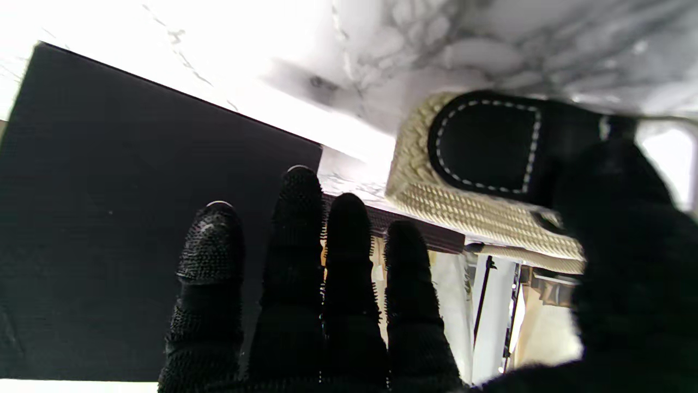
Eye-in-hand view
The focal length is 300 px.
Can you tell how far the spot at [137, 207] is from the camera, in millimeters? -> 141
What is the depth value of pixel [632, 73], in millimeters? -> 77
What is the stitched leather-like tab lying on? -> A cream woven item
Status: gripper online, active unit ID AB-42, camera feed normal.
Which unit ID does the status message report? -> The active unit ID is AB-42.
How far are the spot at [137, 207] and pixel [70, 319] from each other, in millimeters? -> 55
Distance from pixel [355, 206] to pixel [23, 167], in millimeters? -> 141
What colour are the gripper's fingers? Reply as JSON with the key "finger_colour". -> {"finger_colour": "black"}
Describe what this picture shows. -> Black textured fingers reach in front of a flat black panel, beside a cream woven item with a white-stitched black tab, with a white and grey marble-patterned surface behind.
